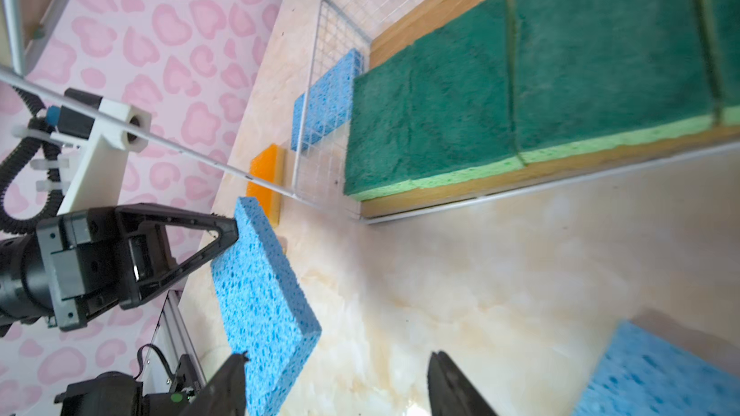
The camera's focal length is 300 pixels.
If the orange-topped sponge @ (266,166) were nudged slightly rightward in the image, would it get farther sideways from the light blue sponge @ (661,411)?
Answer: No.
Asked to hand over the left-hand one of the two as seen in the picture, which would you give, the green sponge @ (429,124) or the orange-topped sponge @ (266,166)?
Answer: The orange-topped sponge.
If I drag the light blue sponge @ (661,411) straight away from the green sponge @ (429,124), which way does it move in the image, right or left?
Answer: Right.
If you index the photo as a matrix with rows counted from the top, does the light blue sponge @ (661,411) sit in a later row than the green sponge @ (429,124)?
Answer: Yes.
